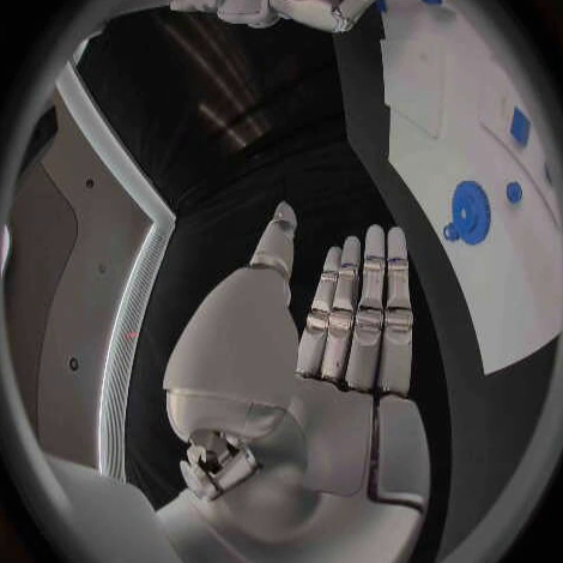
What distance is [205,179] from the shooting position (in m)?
1.487

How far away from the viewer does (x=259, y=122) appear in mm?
1101

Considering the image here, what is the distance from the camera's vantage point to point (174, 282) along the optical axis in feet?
4.315

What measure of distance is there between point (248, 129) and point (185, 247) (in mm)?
1051

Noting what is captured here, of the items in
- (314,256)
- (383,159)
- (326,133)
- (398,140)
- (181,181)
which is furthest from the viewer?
(181,181)

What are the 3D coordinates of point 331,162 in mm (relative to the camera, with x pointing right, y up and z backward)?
(384, 748, -1114)

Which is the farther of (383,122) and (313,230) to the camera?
(313,230)

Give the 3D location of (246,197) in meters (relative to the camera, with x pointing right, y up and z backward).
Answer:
(-0.309, 0.588, -1.332)

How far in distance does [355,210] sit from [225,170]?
125.6cm

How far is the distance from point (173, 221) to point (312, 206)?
1731 millimetres

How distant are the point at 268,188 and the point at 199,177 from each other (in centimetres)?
83.4

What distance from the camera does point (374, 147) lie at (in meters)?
0.389

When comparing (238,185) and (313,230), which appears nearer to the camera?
(313,230)

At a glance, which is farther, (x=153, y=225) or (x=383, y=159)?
(x=153, y=225)

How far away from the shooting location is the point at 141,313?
128.9 cm

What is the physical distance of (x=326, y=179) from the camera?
106.1 cm

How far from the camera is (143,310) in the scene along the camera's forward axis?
130.4 centimetres

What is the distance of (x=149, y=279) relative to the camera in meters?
1.399

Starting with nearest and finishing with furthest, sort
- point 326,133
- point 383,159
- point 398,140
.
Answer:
point 398,140 < point 383,159 < point 326,133

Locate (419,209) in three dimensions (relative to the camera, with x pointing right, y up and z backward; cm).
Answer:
(27.3, 11.6, -24.1)

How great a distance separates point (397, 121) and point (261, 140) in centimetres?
130.4

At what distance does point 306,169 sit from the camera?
118.1cm

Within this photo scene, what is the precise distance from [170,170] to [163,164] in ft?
0.328
